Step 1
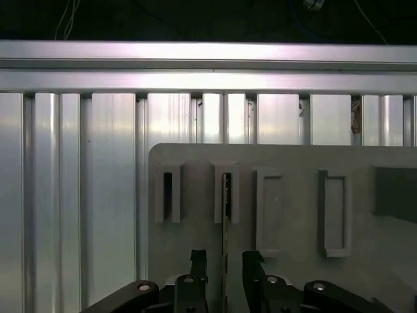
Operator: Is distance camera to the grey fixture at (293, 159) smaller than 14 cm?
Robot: no
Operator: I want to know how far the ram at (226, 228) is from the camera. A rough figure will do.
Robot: 18 cm
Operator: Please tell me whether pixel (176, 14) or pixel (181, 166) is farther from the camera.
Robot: pixel (176, 14)
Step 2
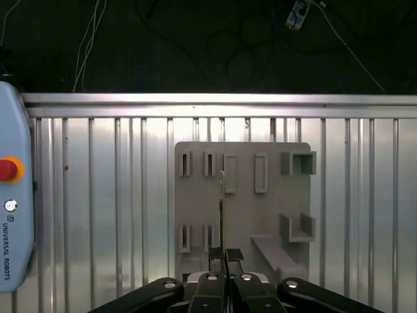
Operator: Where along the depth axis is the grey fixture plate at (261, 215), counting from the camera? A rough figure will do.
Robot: 39 cm
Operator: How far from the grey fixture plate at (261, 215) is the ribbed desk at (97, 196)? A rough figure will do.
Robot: 25 cm
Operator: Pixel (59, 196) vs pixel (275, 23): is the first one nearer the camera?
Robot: yes
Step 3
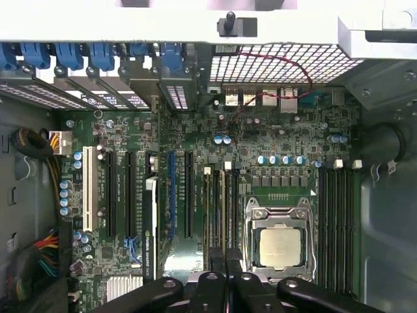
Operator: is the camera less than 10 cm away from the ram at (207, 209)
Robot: no
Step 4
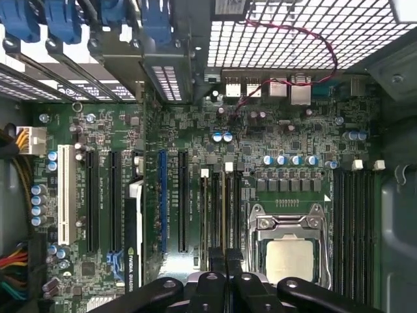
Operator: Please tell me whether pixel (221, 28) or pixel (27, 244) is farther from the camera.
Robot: pixel (27, 244)
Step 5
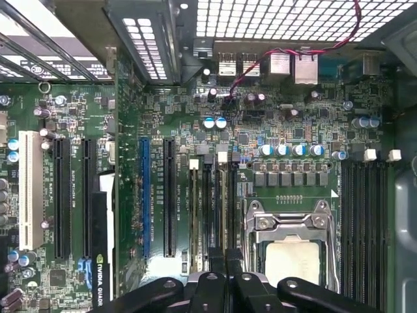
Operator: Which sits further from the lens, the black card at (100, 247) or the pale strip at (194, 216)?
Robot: the pale strip
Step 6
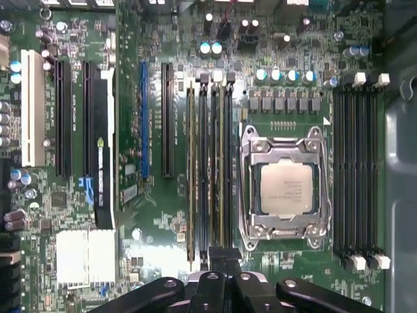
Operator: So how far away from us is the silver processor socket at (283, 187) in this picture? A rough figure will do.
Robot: 21 cm
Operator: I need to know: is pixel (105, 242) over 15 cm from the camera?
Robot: yes
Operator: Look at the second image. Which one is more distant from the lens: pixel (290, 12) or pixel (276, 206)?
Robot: pixel (290, 12)
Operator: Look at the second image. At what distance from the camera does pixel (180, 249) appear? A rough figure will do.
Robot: 37 cm
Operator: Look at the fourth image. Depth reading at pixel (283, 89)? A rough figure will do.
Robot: 21 cm
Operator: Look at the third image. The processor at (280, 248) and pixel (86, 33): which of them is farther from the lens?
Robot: the processor at (280, 248)
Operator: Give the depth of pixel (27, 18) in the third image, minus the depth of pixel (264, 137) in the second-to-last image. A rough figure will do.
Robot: -9 cm
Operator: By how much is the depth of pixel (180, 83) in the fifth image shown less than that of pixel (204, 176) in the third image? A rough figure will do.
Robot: 7 cm
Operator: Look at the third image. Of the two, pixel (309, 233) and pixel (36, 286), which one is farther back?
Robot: pixel (309, 233)
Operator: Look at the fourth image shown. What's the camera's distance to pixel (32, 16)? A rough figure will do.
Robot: 11 cm
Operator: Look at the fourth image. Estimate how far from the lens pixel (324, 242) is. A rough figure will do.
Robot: 24 cm
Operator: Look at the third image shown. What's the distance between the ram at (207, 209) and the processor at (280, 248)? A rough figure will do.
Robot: 9 cm
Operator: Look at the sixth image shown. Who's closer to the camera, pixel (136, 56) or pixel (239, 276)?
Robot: pixel (239, 276)
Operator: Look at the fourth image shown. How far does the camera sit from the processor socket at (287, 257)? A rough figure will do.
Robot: 23 cm
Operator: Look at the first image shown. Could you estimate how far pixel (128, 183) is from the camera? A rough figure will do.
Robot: 19 cm
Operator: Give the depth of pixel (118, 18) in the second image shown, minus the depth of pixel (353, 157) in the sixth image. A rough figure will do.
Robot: 98 cm
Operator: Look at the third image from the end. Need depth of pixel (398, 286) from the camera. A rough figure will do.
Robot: 23 cm
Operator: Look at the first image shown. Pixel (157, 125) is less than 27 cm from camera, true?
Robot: yes
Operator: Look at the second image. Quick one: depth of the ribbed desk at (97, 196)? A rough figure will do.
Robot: 39 cm
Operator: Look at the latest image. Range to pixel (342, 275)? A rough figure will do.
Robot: 22 cm
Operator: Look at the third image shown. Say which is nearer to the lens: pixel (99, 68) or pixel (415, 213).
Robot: pixel (99, 68)
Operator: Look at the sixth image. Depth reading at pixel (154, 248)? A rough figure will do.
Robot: 21 cm
